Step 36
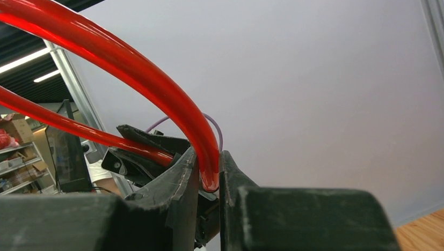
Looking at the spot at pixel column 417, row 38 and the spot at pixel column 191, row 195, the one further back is the spot at pixel column 417, row 38.
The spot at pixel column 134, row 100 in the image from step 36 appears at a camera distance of 65.7 cm.
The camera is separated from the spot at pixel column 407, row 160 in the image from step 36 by 72.0 cm.
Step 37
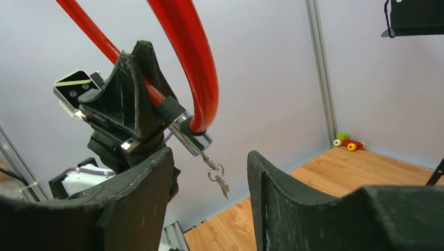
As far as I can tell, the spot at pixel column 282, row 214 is 6.9 cm from the camera.
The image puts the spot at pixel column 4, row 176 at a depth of 56.9 cm.
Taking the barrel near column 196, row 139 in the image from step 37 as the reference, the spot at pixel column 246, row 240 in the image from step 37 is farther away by 43.3 cm.
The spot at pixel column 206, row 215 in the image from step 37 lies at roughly 83.7 cm from the camera.
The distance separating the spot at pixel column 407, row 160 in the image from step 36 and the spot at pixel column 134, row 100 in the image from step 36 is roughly 85.2 cm.
